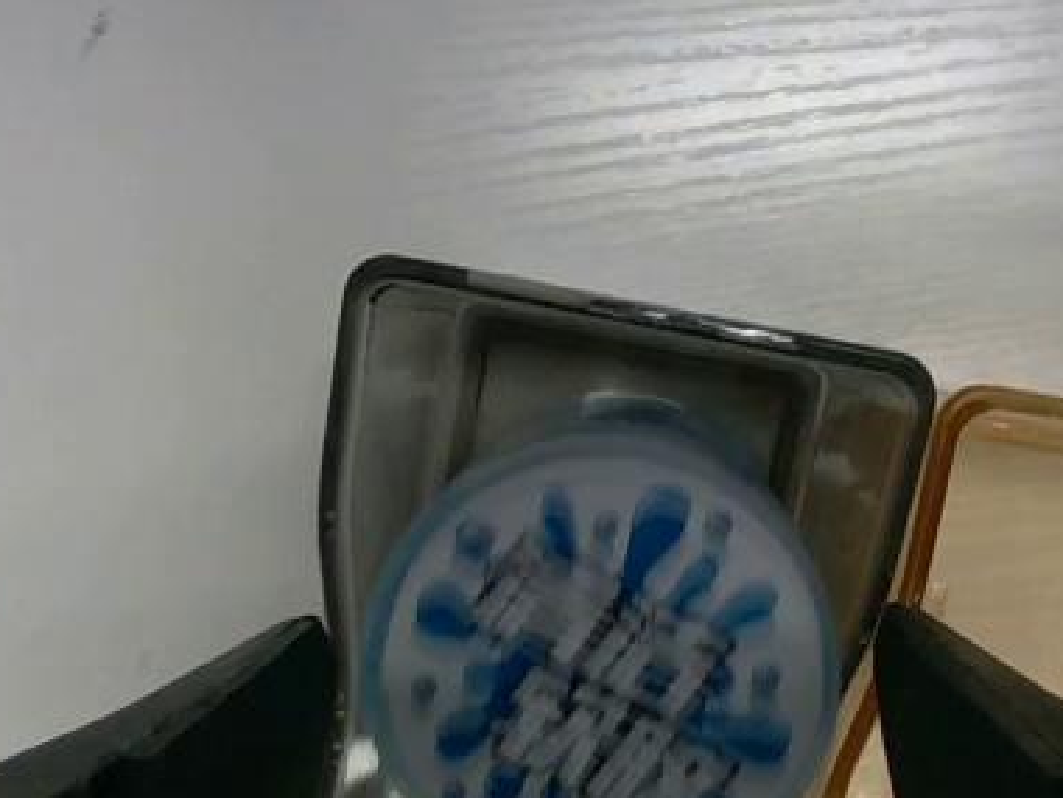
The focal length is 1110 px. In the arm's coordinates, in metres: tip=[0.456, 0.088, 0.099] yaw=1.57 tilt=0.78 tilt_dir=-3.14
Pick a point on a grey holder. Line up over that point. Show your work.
Grey holder: at (611, 320)
Spot straight below the gripper: (601, 638)
Gap right in the image: about 0.002 m
Gap up in the image: about 0.043 m
Image right, in the arm's axes = (cos(yaw), sin(yaw)) = (cos(1.57), sin(1.57)) = (0.001, 1.000)
Image up, in the arm's axes = (-sin(yaw), cos(yaw)) = (-1.000, 0.001)
Move = gap right * image right + gap up * image up = 0.002 * (0.001, 1.000) + 0.043 * (-1.000, 0.001) = (-0.043, 0.002) m
Goal = tip + move = (0.456, 0.088) + (-0.043, 0.002) = (0.413, 0.090) m
Length of the move = sqrt((-0.043)^2 + 0.002^2) = 0.043 m
Lined up before the move (within 0.02 m)? 0.043 >= 0.02, so no
